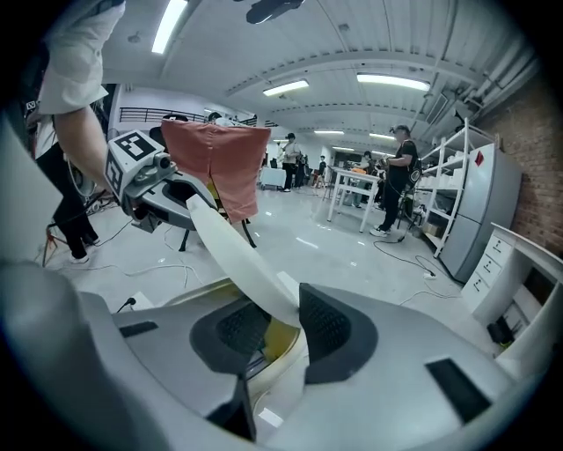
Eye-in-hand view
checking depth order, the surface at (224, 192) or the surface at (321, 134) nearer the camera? the surface at (224, 192)
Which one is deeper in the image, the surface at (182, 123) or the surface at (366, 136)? the surface at (366, 136)
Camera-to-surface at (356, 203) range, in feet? 12.3 ft
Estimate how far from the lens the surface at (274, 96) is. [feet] 10.6 ft
